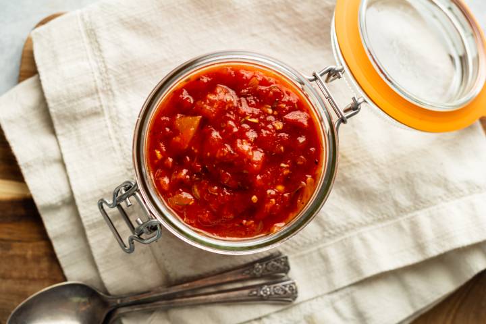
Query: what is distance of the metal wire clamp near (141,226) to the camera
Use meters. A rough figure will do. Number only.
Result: 0.33
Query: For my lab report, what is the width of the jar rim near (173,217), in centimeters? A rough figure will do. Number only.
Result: 10
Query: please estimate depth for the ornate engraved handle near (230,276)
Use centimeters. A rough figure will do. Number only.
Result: 37
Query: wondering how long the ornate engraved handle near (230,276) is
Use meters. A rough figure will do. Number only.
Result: 0.10
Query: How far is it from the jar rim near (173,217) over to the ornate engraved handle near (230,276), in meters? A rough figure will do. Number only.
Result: 0.06
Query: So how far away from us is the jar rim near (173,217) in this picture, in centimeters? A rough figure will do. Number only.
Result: 33
